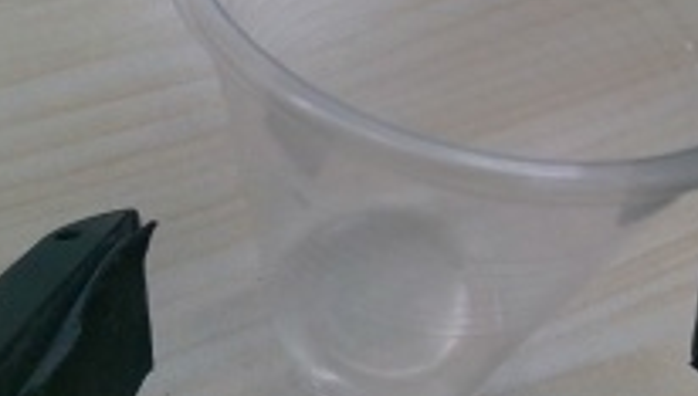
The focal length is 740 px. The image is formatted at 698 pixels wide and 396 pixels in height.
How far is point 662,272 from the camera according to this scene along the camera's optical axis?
0.164 meters

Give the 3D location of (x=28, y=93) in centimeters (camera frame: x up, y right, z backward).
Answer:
(2.5, -7.6, -17.5)

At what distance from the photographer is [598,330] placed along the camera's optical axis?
0.154 m

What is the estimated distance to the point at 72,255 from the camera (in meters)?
0.081

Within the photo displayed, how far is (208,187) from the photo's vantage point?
0.165 metres

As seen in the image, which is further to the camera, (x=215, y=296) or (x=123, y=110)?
(x=123, y=110)

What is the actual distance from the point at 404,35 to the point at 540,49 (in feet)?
0.122

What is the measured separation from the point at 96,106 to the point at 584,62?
126mm

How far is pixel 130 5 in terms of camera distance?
0.637ft

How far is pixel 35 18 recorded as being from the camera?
0.618 feet

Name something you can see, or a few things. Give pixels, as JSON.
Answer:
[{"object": "single clear cup", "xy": [479, 120]}]

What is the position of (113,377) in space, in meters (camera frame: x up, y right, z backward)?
(-0.021, -0.028, -0.086)

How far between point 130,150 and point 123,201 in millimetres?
14

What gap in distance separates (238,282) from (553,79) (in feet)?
0.328

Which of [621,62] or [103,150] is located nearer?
[103,150]

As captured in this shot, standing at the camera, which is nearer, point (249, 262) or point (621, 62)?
point (249, 262)

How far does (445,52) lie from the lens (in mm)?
195

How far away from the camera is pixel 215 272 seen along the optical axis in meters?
0.153
